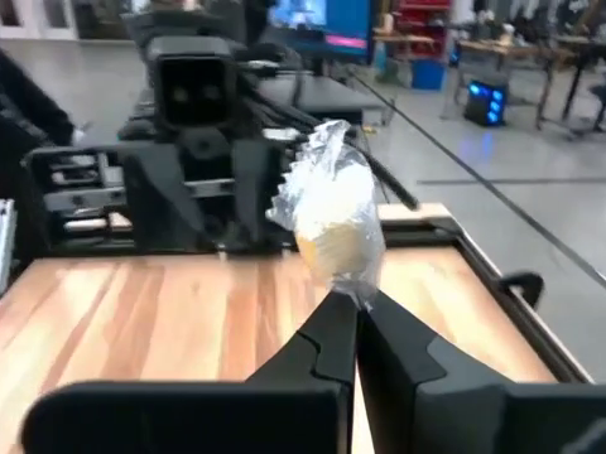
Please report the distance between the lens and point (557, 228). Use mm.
2574 mm

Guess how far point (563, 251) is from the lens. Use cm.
234.1 cm

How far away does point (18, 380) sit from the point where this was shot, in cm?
46.8 cm

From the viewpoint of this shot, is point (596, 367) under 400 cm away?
Yes

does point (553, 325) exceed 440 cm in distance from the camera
No

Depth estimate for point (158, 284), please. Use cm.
63.0 cm

